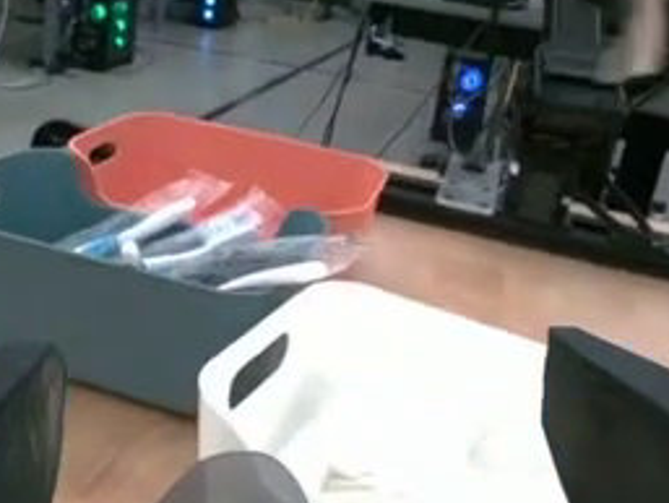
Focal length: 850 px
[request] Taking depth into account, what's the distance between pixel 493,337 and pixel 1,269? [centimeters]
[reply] 22.9
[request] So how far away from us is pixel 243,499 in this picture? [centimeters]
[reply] 27.1
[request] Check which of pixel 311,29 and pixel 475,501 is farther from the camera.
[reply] pixel 311,29
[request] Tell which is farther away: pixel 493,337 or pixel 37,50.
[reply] pixel 37,50
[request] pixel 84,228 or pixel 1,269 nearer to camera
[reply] pixel 1,269
